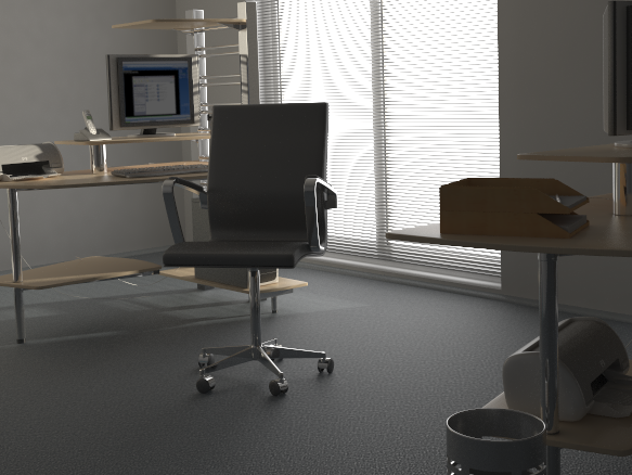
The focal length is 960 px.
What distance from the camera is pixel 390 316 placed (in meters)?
4.69

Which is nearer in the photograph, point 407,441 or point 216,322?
point 407,441

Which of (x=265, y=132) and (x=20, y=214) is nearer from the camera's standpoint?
(x=265, y=132)

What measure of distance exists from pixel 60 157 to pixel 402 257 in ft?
6.71

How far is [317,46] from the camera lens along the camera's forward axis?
19.7ft

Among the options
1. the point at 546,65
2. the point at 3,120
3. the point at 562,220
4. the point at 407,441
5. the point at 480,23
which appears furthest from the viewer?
the point at 3,120

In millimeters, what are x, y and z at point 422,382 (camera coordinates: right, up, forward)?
(394, -535, 3626)

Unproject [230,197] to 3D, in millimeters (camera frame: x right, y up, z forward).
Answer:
(-344, 159, 3848)

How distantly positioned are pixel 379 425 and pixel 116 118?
2.30 metres

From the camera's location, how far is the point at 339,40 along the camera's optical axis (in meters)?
5.85

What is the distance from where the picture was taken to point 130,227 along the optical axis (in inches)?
263

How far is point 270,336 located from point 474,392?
116 cm

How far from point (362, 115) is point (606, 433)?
3579mm

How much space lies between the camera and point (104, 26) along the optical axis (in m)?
6.40

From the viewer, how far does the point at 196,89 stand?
499 cm

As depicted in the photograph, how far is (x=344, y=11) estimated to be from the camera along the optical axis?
221 inches

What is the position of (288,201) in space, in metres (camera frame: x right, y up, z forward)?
(-0.11, 0.14, 3.79)

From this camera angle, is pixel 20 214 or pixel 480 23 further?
pixel 20 214

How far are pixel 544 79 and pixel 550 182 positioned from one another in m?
2.32

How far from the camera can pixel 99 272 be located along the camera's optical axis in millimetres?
4489

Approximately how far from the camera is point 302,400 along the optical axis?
3.44m

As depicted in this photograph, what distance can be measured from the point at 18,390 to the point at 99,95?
3192 millimetres

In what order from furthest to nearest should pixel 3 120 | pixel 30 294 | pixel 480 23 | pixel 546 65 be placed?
pixel 3 120 > pixel 30 294 > pixel 480 23 > pixel 546 65
